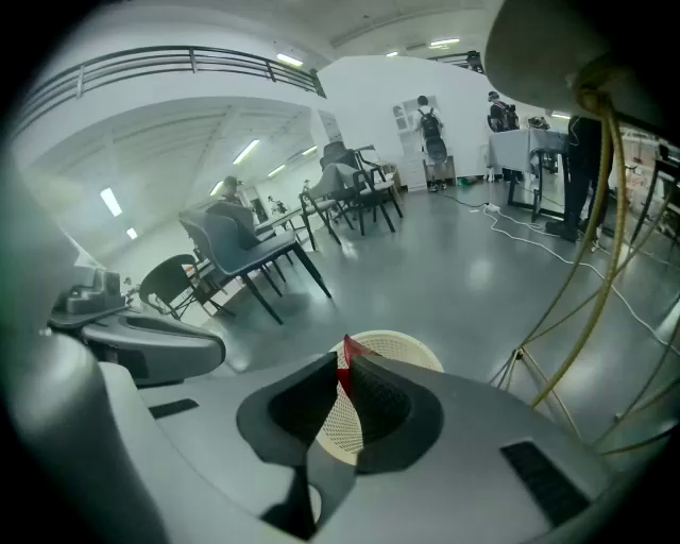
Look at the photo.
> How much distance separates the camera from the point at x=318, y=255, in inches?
66.7 in, roughly.
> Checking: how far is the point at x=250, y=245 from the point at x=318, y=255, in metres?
roughly 0.735 m
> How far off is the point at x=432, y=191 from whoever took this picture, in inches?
100.8 in, roughly.
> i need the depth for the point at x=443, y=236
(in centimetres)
It's 118.8 cm away.
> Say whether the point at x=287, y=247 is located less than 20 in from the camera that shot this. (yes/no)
No.
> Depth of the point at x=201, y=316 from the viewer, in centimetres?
141.9 cm from the camera.
